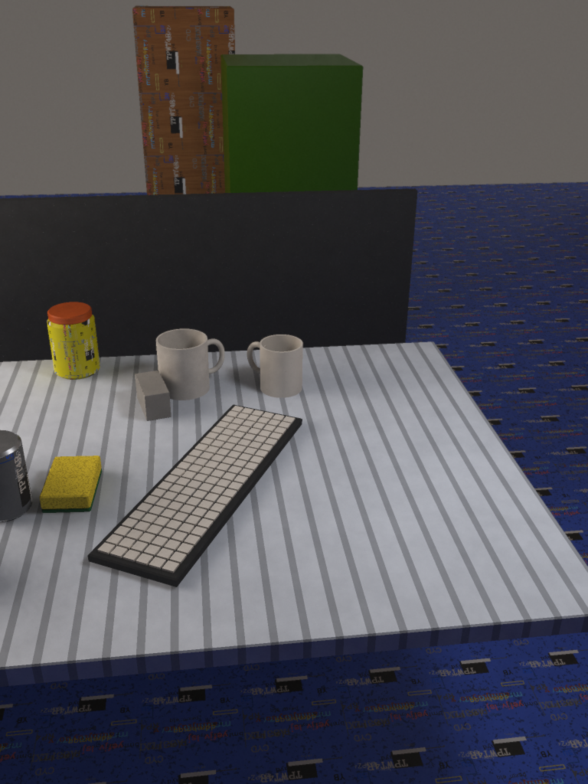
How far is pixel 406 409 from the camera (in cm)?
139.4

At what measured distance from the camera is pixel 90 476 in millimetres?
1150

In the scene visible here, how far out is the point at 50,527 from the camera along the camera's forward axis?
1092 mm

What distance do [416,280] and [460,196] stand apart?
180.9 centimetres

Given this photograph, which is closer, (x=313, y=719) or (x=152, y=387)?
(x=152, y=387)

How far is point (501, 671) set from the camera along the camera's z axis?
1.787 m

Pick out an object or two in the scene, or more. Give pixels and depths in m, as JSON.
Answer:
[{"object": "sponge", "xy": [71, 485], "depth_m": 1.131}, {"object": "keyboard", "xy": [196, 497], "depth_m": 1.129}]

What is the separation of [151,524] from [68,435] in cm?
31.6

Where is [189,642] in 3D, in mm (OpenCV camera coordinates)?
(-120, 287, 906)

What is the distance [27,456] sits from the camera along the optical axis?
1248 millimetres

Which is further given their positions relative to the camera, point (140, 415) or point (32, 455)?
point (140, 415)

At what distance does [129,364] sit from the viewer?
154.1 centimetres

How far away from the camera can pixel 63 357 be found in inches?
57.34

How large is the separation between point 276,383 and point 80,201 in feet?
2.041

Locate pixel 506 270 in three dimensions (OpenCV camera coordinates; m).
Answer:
(1.125, -0.643, 4.190)

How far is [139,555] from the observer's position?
1.019 metres

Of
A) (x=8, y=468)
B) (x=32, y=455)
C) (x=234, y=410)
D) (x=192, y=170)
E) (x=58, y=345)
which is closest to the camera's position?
(x=8, y=468)

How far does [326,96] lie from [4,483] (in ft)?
6.678
